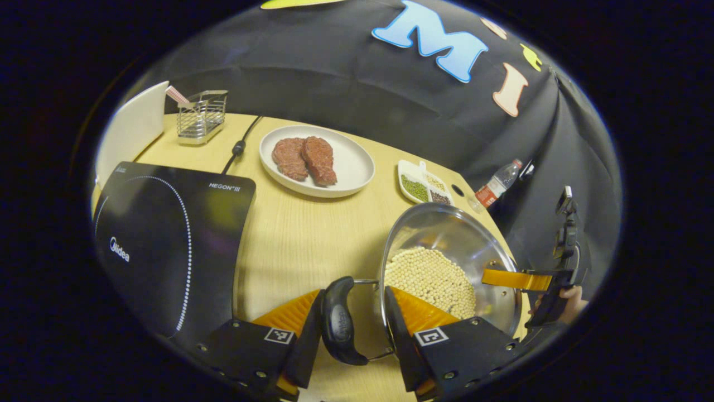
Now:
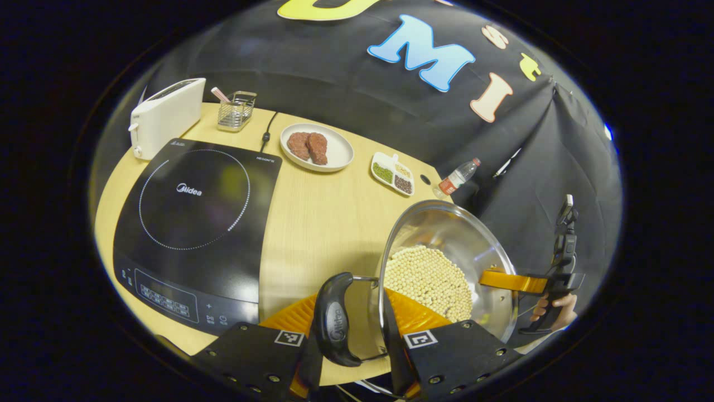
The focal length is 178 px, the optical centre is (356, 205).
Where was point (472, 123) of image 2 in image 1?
[496, 119]
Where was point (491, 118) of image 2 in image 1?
[515, 112]
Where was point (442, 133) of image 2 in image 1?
[466, 132]
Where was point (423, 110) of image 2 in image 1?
[444, 105]
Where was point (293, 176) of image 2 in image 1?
[283, 208]
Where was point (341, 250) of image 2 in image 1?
hidden
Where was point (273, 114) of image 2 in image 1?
[255, 118]
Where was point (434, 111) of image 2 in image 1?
[457, 106]
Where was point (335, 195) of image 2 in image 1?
[358, 235]
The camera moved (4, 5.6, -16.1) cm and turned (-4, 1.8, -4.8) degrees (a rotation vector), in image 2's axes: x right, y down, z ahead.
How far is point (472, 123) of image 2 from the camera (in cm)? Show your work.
Match in image 1: (496, 119)
Lens distortion: too large to triangulate
Estimated depth ~ 63.5 cm
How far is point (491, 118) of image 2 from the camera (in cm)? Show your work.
Match in image 1: (515, 112)
Lens distortion: too large to triangulate
Estimated depth ~ 59.2 cm
